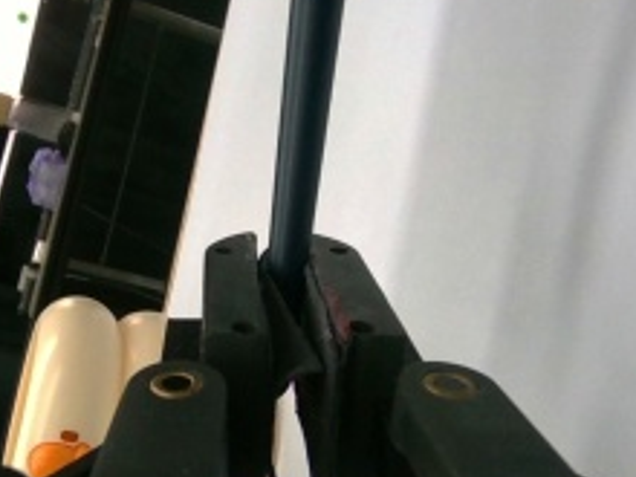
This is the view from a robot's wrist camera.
In this picture, how far from the camera is the spot at pixel [409, 151]?
0.218m.
Range to the spot at pixel [374, 70]?
0.255m.
is the spot at pixel [166, 56] closer than 4.1m to the camera
Answer yes or no.
yes
In this picture, how far from the camera is the spot at pixel [96, 134]?
1.180m.
What's the camera depth reading for the spot at pixel [267, 1]?
Somewhere near 0.413m.
The spot at pixel [151, 65] is it farther from camera than the spot at pixel [273, 82]? Answer yes or no.
yes
Report the point-to-point distance between the spot at pixel [374, 70] and the spot at pixel [267, 1].
Looks like 0.189m.
If you measured straight from the spot at pixel [409, 151] to the spot at pixel [151, 65] with a ruler, what would you get?
1.696m or so.
